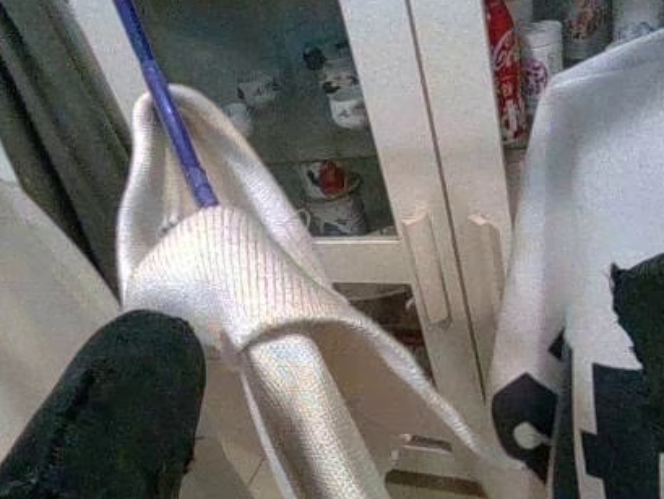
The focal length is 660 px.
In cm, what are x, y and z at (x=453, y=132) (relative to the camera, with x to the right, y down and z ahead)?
(11.4, -10.9, 61.0)

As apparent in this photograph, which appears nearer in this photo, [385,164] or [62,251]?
[62,251]

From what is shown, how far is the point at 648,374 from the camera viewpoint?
96mm

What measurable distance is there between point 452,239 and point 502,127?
131 mm

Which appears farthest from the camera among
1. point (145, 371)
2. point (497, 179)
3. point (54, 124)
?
point (54, 124)

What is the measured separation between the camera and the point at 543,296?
0.358 meters

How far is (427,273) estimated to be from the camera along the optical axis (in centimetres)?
71.2

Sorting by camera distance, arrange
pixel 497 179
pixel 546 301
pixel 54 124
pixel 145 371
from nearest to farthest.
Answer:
pixel 145 371, pixel 546 301, pixel 497 179, pixel 54 124

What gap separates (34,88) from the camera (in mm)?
1112

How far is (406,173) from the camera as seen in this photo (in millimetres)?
655

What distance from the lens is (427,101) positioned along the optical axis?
0.605 m

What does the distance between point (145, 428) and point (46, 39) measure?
1127mm

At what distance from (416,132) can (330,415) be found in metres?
0.555

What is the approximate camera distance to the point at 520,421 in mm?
409

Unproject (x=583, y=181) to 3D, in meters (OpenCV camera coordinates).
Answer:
(0.114, -0.031, 0.293)

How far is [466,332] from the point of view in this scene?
74.8 centimetres

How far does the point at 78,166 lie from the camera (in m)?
1.201

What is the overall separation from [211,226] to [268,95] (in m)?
0.751

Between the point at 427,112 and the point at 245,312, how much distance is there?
0.536 m

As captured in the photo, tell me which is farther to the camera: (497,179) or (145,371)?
(497,179)

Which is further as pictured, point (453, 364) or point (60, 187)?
point (60, 187)

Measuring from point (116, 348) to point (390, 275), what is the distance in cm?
68.7

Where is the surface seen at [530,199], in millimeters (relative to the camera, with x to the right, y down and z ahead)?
(103, -26, 336)
